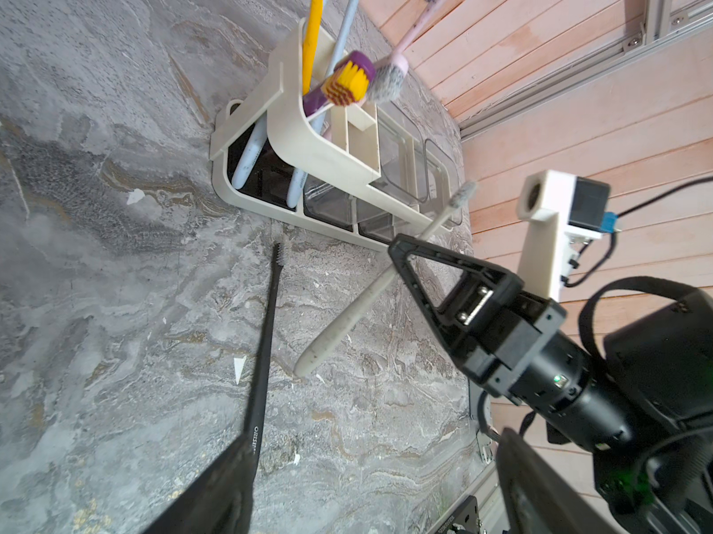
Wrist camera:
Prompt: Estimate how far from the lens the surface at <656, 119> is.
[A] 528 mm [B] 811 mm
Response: A

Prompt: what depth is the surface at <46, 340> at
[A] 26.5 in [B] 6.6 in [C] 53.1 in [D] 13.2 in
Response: B

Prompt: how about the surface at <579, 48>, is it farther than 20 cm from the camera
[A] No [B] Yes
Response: B

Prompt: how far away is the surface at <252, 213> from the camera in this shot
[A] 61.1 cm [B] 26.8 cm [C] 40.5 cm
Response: B

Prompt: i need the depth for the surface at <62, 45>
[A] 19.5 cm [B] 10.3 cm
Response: A

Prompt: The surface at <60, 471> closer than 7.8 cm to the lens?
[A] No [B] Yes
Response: A

